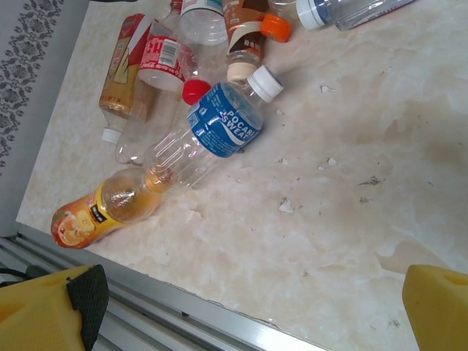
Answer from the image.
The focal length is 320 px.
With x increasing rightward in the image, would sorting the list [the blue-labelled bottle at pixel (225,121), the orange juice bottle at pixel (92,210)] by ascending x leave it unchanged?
no
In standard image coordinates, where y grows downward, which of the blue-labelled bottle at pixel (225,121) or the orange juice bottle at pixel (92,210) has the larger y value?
the orange juice bottle
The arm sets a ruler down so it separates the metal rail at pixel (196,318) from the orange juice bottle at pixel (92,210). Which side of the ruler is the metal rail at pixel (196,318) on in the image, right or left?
right
